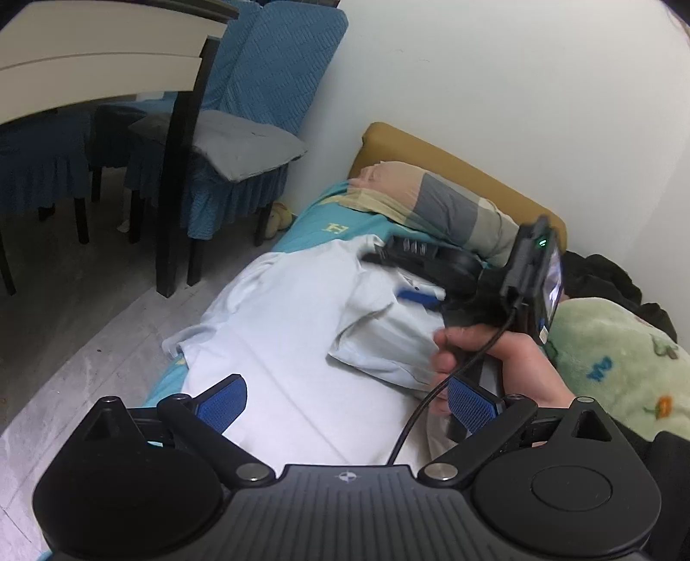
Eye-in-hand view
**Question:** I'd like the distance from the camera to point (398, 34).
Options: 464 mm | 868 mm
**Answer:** 868 mm

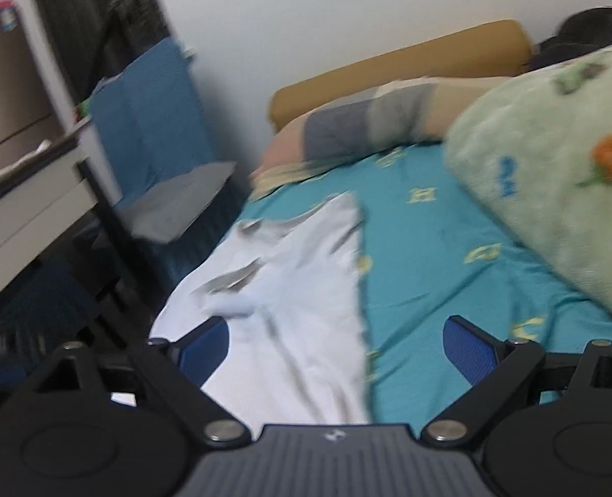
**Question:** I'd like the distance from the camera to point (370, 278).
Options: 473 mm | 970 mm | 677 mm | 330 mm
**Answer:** 473 mm

